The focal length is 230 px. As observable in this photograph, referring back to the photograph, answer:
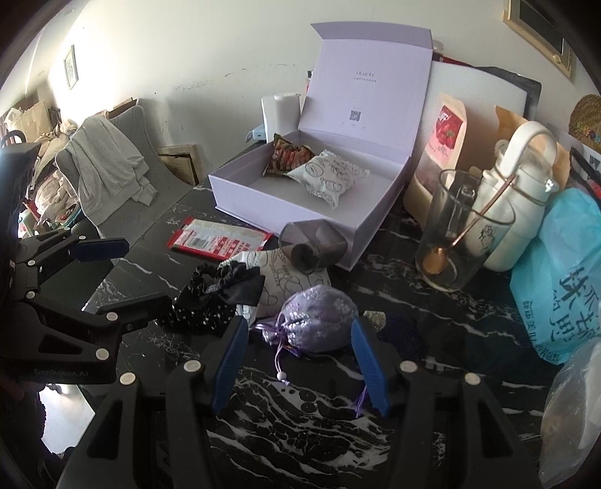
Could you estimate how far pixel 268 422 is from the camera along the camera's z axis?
0.499ft

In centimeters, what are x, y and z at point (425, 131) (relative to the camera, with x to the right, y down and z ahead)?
(20.6, -21.1, 29.3)

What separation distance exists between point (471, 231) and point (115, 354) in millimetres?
256

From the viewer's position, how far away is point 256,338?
8.01 inches

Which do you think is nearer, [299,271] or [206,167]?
[299,271]

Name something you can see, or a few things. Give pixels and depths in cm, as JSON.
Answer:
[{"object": "box", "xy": [263, 203], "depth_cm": 26.2}]

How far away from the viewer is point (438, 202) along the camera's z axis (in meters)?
0.176

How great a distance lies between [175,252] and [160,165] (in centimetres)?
80.3

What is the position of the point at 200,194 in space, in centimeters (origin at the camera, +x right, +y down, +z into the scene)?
(-17.6, -11.7, 37.4)

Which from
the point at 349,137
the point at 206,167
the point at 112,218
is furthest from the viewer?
the point at 206,167

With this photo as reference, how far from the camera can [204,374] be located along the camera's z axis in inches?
2.83

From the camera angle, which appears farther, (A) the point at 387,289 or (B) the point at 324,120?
(B) the point at 324,120

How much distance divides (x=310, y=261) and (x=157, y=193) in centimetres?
90.6

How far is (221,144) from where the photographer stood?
78.8 cm

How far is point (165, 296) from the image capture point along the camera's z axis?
13.5 cm

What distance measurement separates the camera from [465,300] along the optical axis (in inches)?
8.34

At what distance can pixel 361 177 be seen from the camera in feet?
1.118

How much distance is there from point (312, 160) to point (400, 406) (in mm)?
321
